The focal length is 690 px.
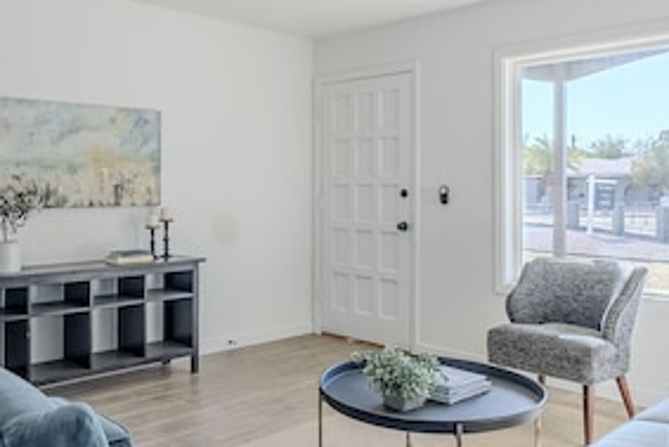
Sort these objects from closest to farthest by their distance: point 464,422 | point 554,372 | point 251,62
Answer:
point 464,422 < point 554,372 < point 251,62

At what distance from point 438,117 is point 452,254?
37.7 inches

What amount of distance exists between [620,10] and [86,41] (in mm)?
3223

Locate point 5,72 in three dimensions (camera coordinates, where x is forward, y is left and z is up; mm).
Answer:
(3938, 1933, 893)

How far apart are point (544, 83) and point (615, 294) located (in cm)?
155

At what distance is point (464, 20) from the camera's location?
467cm

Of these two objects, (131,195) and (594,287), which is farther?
(131,195)

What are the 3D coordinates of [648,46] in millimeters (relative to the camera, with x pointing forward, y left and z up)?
(3996, -1788, 1023)

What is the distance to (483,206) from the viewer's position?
4.65m

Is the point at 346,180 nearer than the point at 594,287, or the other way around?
the point at 594,287

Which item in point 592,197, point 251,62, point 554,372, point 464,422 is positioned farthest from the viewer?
point 251,62

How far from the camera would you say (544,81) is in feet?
14.8

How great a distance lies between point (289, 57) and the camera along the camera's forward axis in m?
5.50

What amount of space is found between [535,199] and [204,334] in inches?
97.4

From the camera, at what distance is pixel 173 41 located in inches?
186

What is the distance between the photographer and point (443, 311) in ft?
16.1

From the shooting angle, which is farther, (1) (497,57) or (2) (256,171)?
(2) (256,171)

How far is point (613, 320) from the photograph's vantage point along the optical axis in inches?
137

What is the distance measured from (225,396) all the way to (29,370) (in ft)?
3.60

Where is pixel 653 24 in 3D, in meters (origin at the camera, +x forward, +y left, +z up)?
(3.84, -1.75, 1.10)

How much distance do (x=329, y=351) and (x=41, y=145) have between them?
2455 mm

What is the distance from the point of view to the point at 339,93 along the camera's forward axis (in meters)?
5.49

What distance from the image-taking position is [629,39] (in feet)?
13.0
